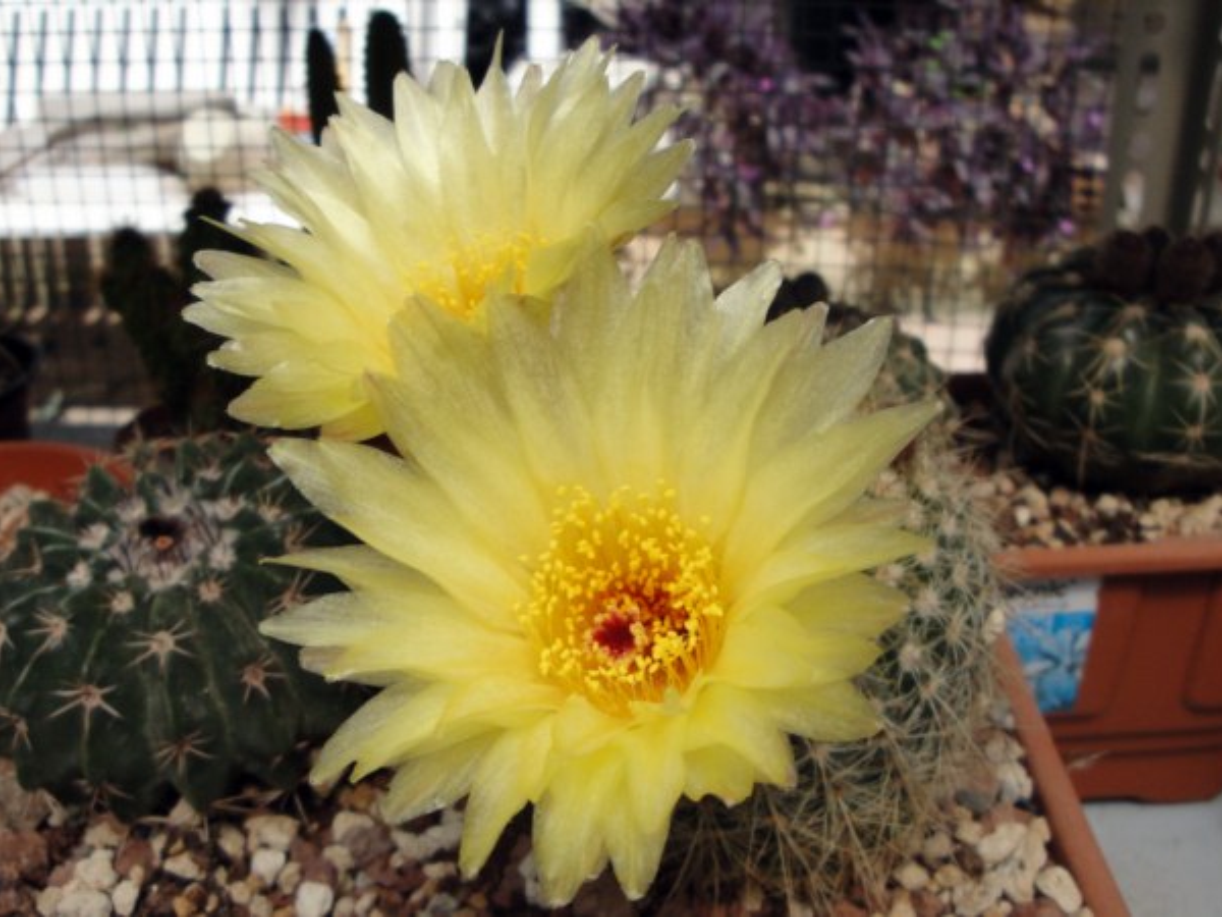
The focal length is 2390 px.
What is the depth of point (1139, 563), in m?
0.439
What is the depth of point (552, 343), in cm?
30.4
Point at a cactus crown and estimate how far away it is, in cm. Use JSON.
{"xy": [153, 634], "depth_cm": 35.3}
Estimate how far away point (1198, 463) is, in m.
0.458
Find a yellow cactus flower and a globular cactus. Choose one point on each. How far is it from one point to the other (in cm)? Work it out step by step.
Yellow cactus flower: at (605, 561), depth ≈ 31.4 cm
Globular cactus: at (903, 687), depth ≈ 34.2 cm
Offset in the image plane ≈ 4.7 cm
Depth offset = 34.2 − 31.4 = 2.8 cm
Straight-line distance = √(offset in the image plane² + depth offset²) = √(4.7² + 2.8²) = 5.5 cm
